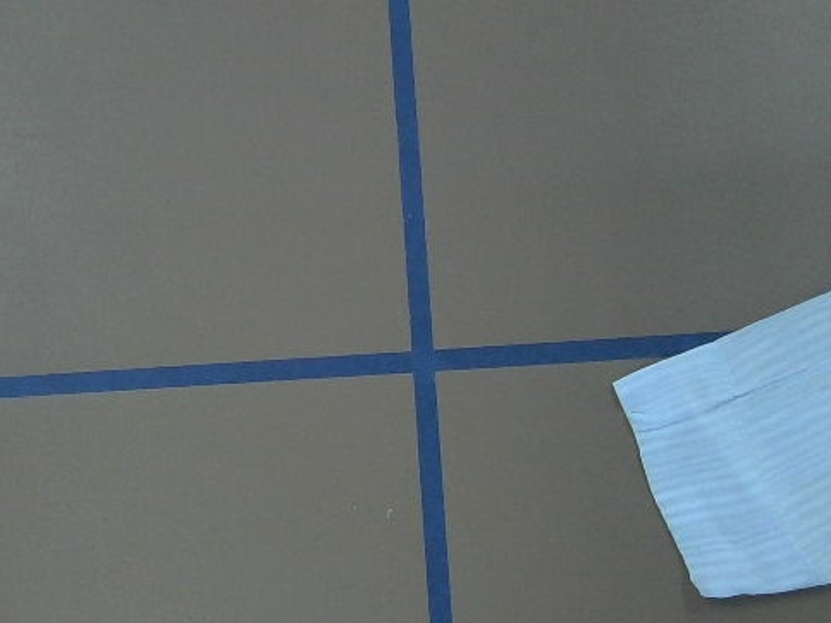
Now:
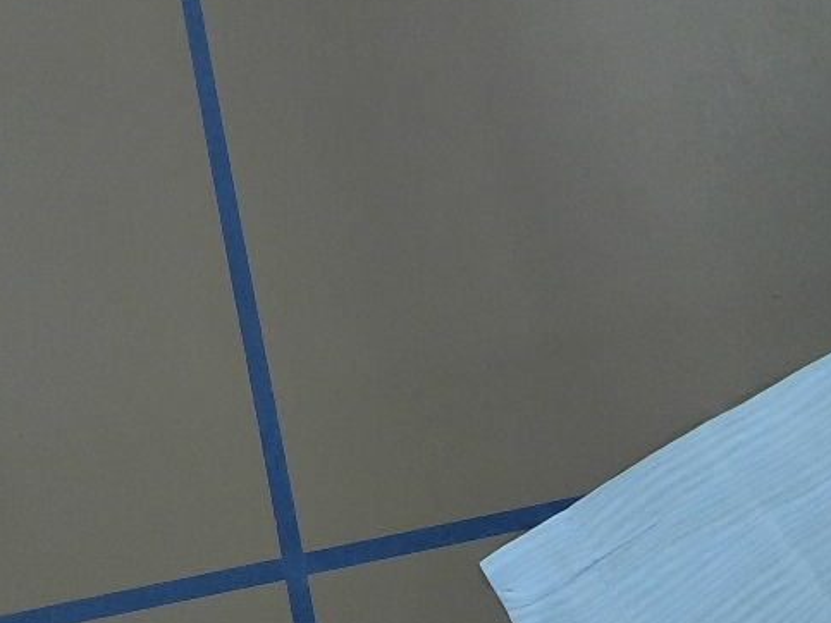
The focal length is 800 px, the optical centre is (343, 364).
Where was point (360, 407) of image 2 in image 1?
[510, 212]
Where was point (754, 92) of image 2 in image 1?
out of view
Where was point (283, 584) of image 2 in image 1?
[409, 376]
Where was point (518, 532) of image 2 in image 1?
[658, 358]
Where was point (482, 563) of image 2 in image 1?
[616, 383]
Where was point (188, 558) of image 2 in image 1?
[319, 338]
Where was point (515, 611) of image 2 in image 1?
[642, 433]
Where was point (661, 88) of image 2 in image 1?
out of view
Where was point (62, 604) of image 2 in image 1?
[193, 366]
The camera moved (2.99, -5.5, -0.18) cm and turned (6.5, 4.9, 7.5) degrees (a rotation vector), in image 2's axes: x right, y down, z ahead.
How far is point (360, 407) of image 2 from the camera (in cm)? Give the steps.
Match in image 1: (510, 212)
Lens distortion: small
With the camera's turn undone = (510, 212) rotated by (-6.5, -4.9, -7.5) degrees = (423, 290)
Disparity in y = 290 - 407 = -117 px
Pixels from centre = 290 - 364 = -74 px
Depth = (focal length · move down - pixels from centre · move ahead) / disparity = (800 · (-5.5) - (-74) · (-0.18)) / (-117) = (-4400 - 13.32) / (-117) = -4413.32 / (-117) = 37.7 cm
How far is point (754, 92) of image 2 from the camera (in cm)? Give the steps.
Match in image 1: out of view, so can't triangulate
Estimated depth ≈ 41.5 cm
